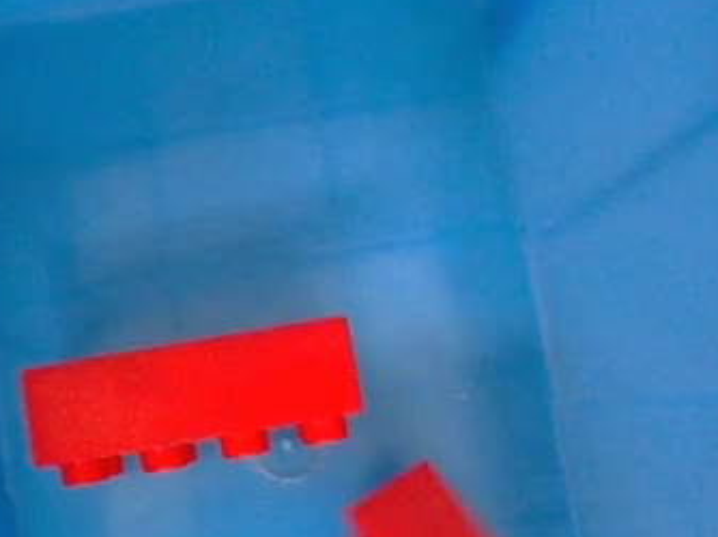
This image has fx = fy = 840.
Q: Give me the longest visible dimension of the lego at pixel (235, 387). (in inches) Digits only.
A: 2.4
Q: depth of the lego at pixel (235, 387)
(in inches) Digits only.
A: 6.3
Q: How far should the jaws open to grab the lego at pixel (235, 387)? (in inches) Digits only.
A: 0.7
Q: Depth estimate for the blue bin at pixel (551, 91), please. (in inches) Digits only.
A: 6.6
